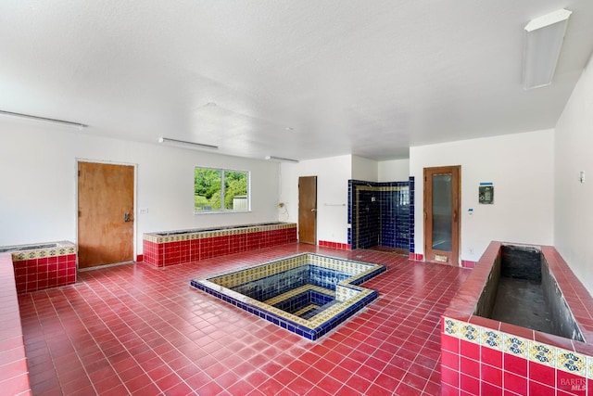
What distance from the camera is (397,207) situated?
24.8 feet

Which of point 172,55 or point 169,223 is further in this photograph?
point 169,223

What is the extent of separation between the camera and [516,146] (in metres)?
4.62

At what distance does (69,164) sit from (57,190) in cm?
48

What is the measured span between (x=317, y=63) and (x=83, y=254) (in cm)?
526

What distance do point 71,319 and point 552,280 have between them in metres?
4.96

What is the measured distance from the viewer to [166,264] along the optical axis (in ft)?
17.1

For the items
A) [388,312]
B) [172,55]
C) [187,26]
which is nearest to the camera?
[187,26]

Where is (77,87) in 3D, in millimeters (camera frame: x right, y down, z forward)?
(-2243, -1129, 2781)

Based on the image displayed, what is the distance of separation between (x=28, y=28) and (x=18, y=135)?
356 centimetres

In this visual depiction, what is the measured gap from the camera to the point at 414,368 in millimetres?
2082

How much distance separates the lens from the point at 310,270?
571 centimetres

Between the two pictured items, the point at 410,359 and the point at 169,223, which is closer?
the point at 410,359

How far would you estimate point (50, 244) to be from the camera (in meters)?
4.40

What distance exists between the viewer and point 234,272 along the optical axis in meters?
4.48

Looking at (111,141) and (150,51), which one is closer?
(150,51)

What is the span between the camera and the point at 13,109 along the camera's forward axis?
11.2ft

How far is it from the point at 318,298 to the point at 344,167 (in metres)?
3.47

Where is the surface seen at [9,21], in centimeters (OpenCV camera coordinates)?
(-183, -112, 174)

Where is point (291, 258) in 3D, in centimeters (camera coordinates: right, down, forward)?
(-10, 122, 549)

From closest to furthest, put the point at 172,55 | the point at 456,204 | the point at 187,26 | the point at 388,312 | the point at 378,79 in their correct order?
the point at 187,26
the point at 172,55
the point at 378,79
the point at 388,312
the point at 456,204

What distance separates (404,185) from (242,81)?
6026 millimetres

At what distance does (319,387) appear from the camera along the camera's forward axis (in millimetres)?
1868
